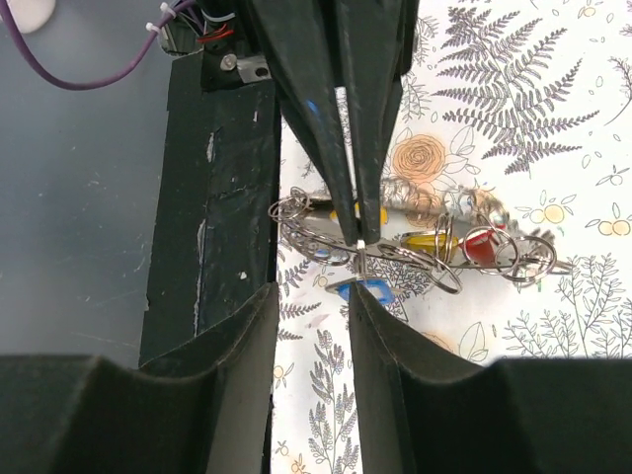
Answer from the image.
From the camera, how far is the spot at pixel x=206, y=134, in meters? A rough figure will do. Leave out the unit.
0.37

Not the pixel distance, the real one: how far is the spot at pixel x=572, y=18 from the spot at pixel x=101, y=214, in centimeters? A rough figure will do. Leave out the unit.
44

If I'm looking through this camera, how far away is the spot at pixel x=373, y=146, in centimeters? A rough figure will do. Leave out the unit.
13

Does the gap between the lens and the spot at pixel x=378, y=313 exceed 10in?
no

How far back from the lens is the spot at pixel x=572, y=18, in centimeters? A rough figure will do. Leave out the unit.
28

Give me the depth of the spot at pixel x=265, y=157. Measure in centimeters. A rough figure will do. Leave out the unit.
34

